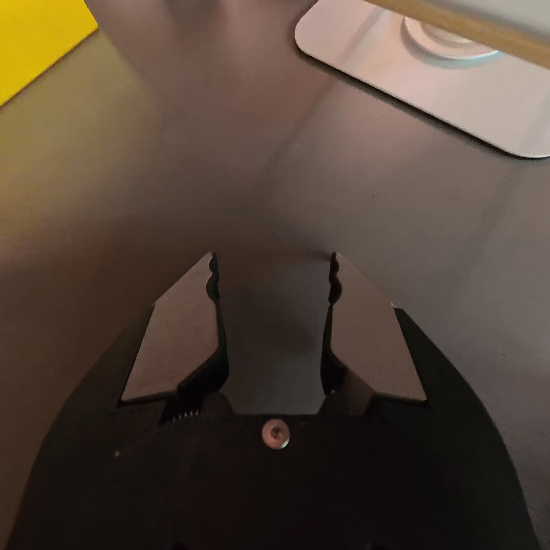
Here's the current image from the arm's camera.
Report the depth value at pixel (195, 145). 19.2 centimeters.
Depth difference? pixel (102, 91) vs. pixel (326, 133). 4.2 centimeters.
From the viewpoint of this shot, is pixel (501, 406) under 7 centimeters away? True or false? False.
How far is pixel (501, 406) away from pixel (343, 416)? 13.3 centimeters.
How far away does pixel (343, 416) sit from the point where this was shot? 5.3 centimeters.
